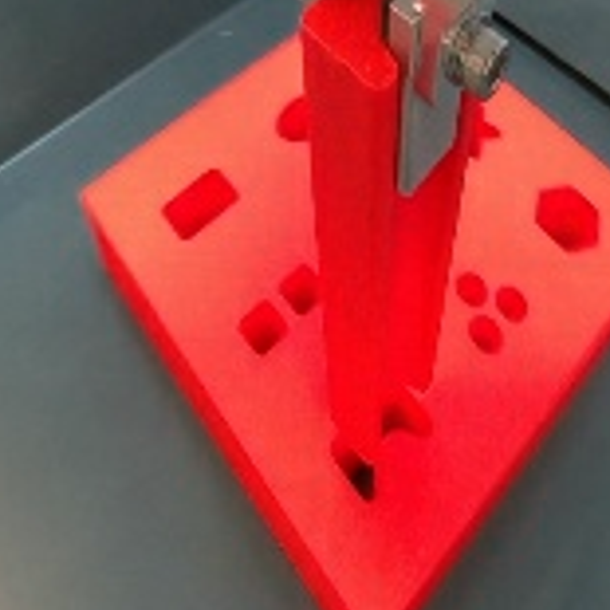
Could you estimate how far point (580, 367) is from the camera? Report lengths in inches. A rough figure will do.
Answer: roughly 11in
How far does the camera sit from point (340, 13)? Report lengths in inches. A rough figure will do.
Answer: roughly 5in
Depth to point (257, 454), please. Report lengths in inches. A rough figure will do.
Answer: roughly 10in
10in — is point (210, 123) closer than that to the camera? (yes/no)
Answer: no
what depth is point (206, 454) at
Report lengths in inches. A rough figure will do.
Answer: roughly 13in
